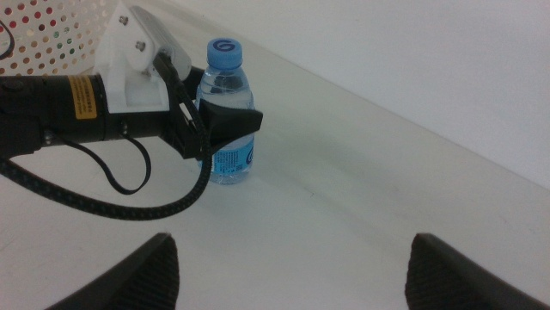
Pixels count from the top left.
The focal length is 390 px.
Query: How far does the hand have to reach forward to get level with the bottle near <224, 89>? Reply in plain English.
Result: To be level with the bottle near <224, 89>, the gripper must still advance 25.5 centimeters.
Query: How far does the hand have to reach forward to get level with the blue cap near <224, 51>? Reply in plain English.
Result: To be level with the blue cap near <224, 51>, the gripper must still advance 25.0 centimeters.
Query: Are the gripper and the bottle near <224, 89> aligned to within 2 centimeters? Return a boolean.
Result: False
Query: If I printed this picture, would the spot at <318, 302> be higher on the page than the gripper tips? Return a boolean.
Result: False.
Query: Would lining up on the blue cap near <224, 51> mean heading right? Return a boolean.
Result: False
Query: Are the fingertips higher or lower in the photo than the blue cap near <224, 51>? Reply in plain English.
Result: In the photo, the fingertips appear lower than the blue cap near <224, 51>.
